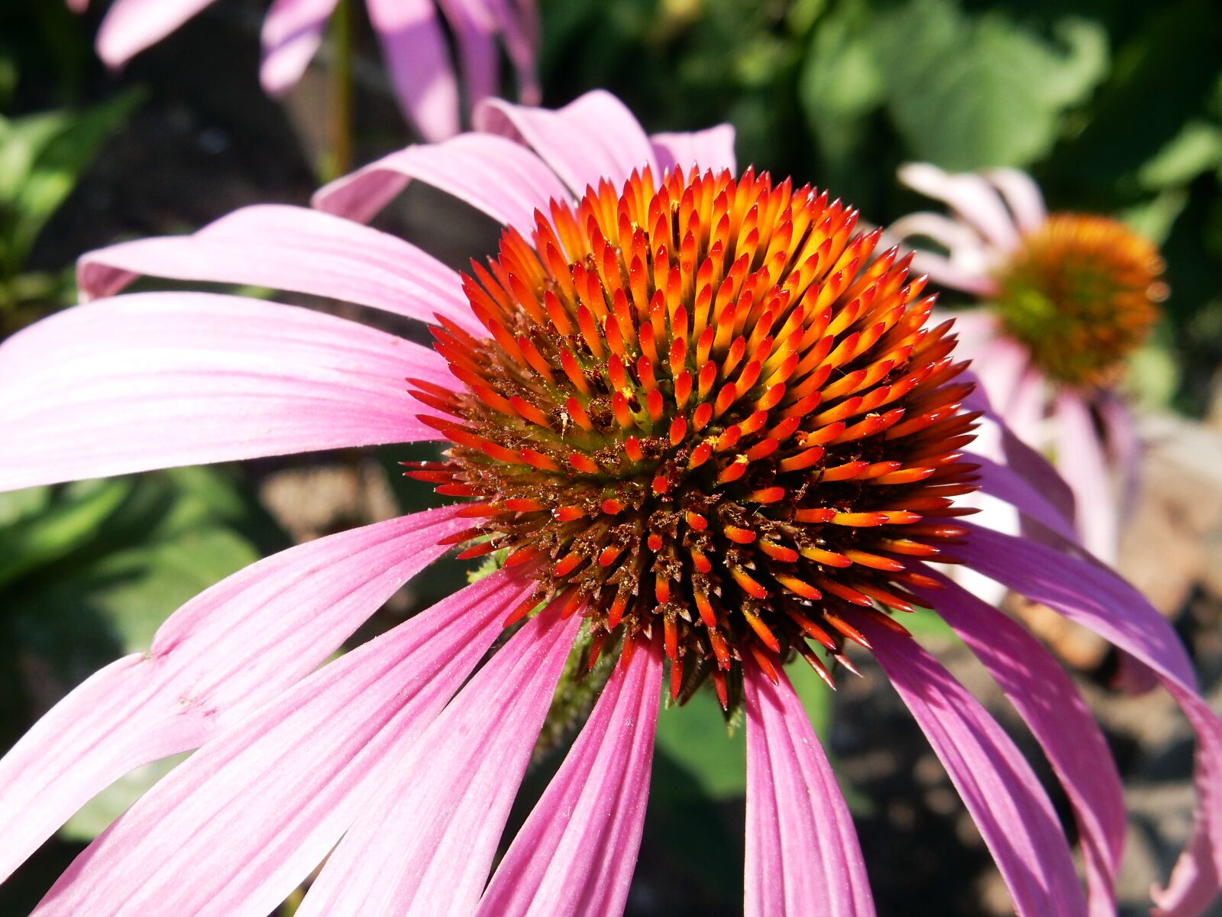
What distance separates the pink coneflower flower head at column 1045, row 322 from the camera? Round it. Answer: 21 centimetres
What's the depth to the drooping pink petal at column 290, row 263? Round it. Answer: 11 centimetres
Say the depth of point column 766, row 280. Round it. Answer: 11 centimetres
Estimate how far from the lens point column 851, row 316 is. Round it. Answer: 10 centimetres
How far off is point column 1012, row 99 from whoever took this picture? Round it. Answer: 24 centimetres
